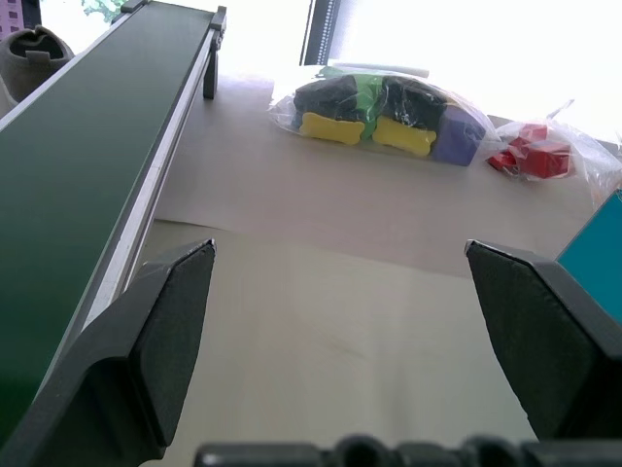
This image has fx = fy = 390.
<question>i need the depth for the spot at (574, 142)
Measure in cm. Just the number.</question>
<answer>45.0</answer>
<question>Estimate the camera's range to the spot at (434, 92). Measure in cm. Just the number.</question>
<answer>40.8</answer>
<question>Please tell me the depth of the spot at (429, 56) as seen from the camera. Measure in cm. Just the number.</question>
<answer>74.7</answer>
<question>depth of the spot at (351, 327)
Measure in cm. Just the number.</question>
<answer>23.8</answer>
<question>Guess how far the spot at (295, 343) is from the lens. Measure in cm. Just the number.</question>
<answer>22.1</answer>
<question>Compute the norm of the vector from the spot at (429, 56) to the spot at (347, 121). Measure in cm. Just the number.</question>
<answer>44.6</answer>
<question>Relative to the camera, is the spot at (601, 359) nearer than the spot at (347, 121)? Return a boolean.</question>
<answer>true</answer>
